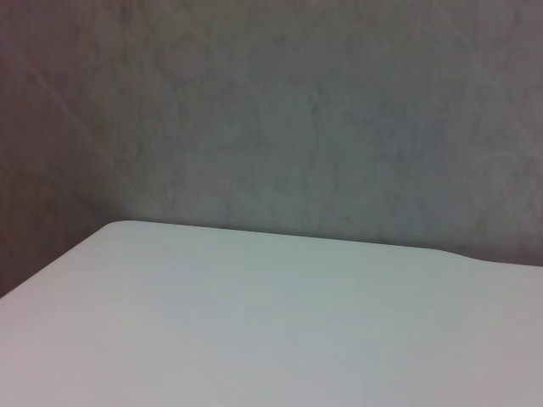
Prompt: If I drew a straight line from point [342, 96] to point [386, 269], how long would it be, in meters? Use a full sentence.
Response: Point [386, 269] lies at a distance from point [342, 96] of about 0.181 m.

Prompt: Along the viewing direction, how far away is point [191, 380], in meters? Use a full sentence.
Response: The estimated depth of point [191, 380] from the camera is 0.316 m.

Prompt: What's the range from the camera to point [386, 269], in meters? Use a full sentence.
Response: The camera's distance to point [386, 269] comes out to 0.508 m.

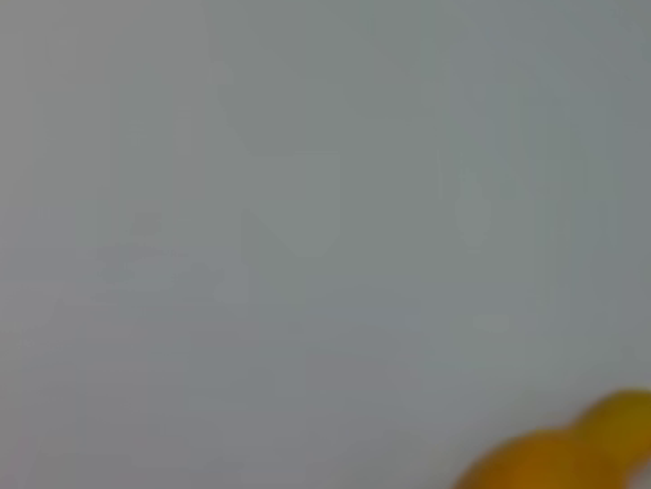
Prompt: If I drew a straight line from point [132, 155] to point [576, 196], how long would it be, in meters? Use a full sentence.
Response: Point [576, 196] lies at a distance from point [132, 155] of about 0.122 m.

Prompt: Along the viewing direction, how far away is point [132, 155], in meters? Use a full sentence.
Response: The estimated depth of point [132, 155] from the camera is 0.288 m.

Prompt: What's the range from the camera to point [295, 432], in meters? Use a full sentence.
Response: The camera's distance to point [295, 432] comes out to 0.235 m.

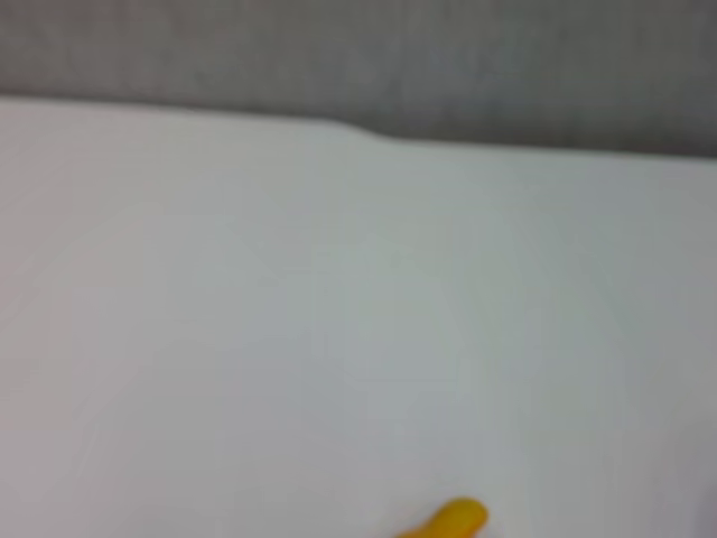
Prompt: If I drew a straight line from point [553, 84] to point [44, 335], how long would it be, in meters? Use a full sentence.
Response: Point [44, 335] lies at a distance from point [553, 84] of about 0.402 m.

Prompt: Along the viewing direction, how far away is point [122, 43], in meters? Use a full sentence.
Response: The estimated depth of point [122, 43] from the camera is 0.462 m.

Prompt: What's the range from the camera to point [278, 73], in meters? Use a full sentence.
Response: The camera's distance to point [278, 73] comes out to 0.491 m.

